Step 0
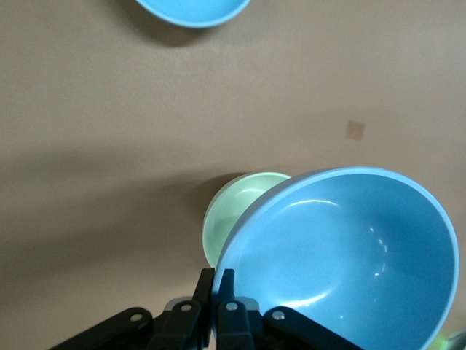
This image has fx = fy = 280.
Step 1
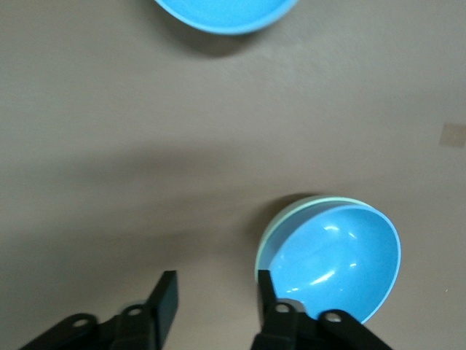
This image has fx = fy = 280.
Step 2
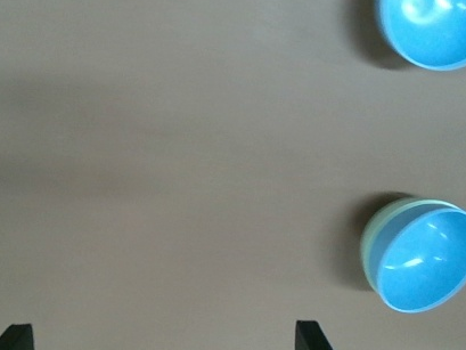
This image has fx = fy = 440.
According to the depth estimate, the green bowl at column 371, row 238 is 20 inches from the camera.
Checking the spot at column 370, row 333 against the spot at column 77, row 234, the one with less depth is the spot at column 77, row 234.
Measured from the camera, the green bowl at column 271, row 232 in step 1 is 10 inches away.
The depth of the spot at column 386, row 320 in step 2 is 24 inches.
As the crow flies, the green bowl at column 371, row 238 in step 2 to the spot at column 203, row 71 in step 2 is 11 inches.
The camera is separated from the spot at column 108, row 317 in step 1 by 12 inches.
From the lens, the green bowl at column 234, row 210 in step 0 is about 13 inches away.
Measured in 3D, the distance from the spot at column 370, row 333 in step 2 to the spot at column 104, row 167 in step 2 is 17 inches.
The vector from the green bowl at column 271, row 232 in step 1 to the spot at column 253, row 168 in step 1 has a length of 3 inches.
